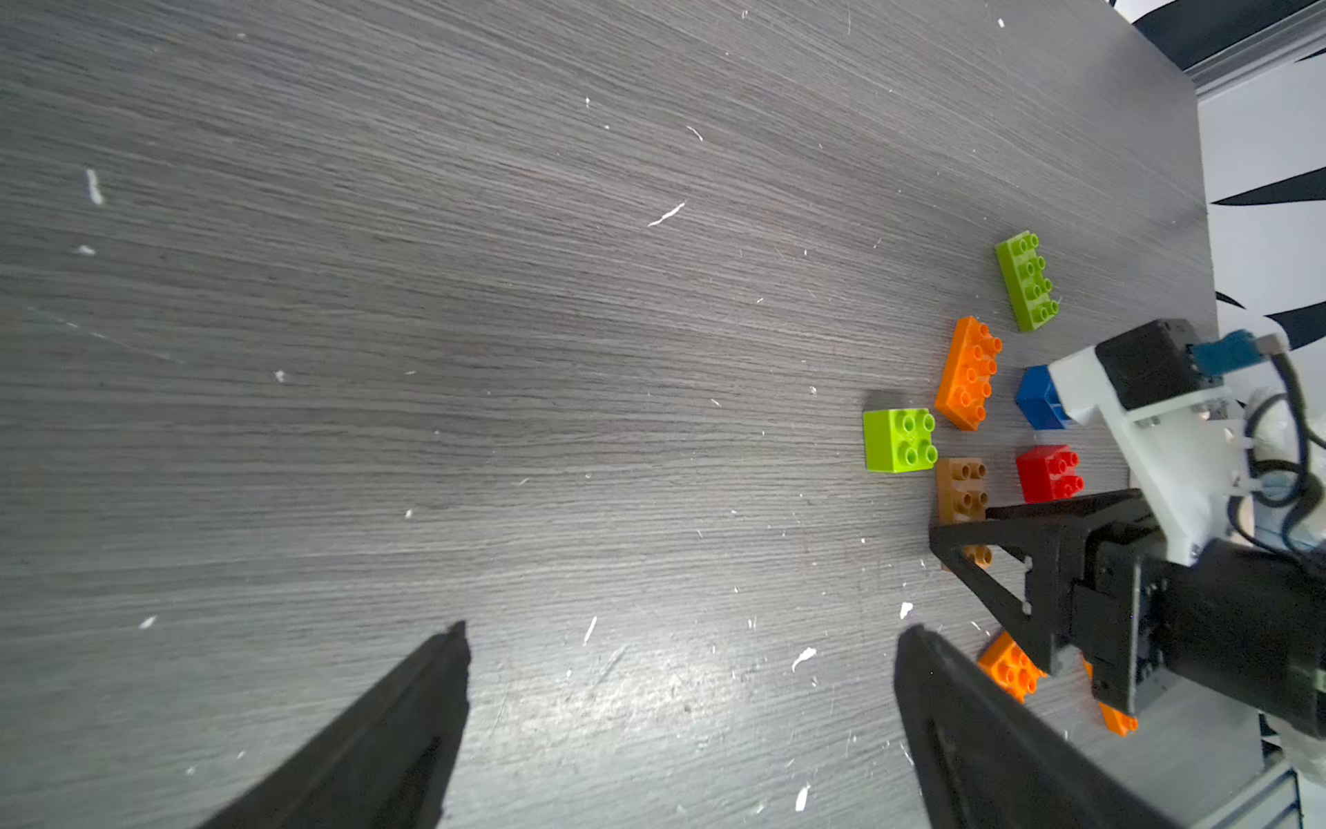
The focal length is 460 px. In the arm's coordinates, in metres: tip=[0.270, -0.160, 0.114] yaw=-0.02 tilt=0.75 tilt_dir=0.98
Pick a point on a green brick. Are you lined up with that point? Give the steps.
Green brick: at (900, 450)
Spot straight below the gripper: (558, 570)
Error right in the picture: about 0.174 m
Error up in the picture: about 0.046 m
Picture right, in the arm's axes = (cos(yaw), sin(yaw)) = (cos(-0.02), sin(-0.02)) = (1.000, -0.020)
Picture up, in the arm's axes = (-sin(yaw), cos(yaw)) = (0.020, 1.000)
Move = error right * picture right + error up * picture up = 0.174 * (1.000, -0.020) + 0.046 * (0.020, 1.000) = (0.175, 0.043) m
Goal = tip + move = (0.270, -0.160) + (0.175, 0.043) = (0.445, -0.117) m
Distance to move = sqrt(0.175^2 + 0.043^2) = 0.180 m
Lined up (within 0.02 m)? 0.180 >= 0.02, so no
